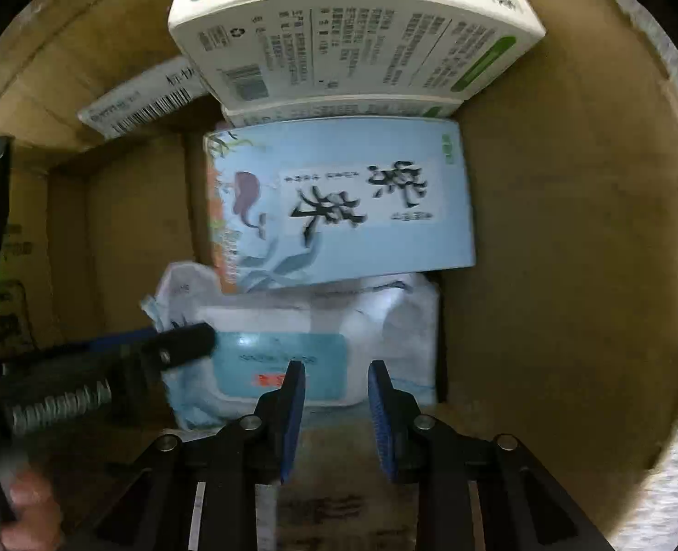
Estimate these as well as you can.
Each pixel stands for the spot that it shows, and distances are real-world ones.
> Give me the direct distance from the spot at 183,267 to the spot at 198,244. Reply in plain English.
About 4.5 centimeters.
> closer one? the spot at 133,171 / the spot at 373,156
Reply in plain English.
Going with the spot at 373,156.
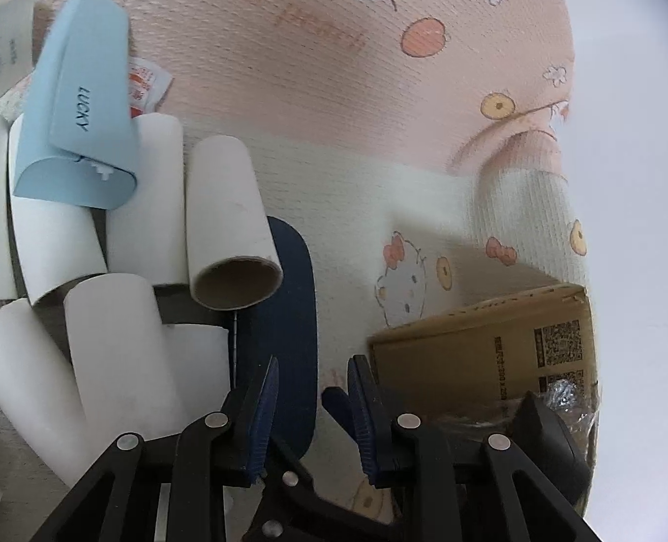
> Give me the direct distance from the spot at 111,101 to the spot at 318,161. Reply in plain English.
About 21.3 centimeters.
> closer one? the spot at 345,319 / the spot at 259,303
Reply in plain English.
Going with the spot at 259,303.
